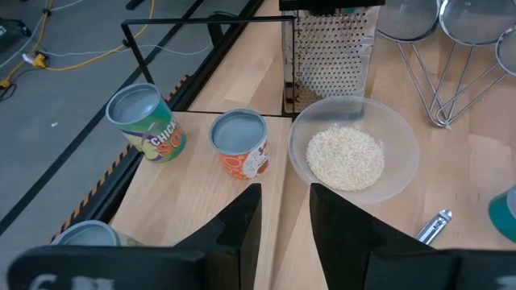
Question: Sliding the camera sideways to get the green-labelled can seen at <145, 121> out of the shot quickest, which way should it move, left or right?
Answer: right

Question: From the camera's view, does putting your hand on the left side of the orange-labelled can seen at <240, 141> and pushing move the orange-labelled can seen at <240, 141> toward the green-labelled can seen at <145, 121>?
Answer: no

